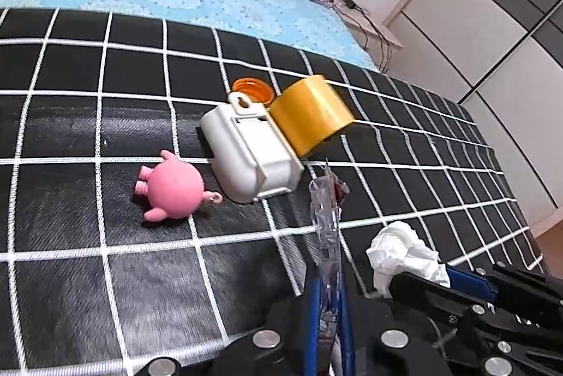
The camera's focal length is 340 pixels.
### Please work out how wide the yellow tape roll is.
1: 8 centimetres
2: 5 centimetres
2

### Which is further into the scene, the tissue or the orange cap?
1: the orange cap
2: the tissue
1

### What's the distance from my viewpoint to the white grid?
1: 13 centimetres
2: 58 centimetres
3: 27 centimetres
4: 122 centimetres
1

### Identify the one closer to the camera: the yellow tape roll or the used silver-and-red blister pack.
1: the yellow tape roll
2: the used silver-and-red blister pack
2

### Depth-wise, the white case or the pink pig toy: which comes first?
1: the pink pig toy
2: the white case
1

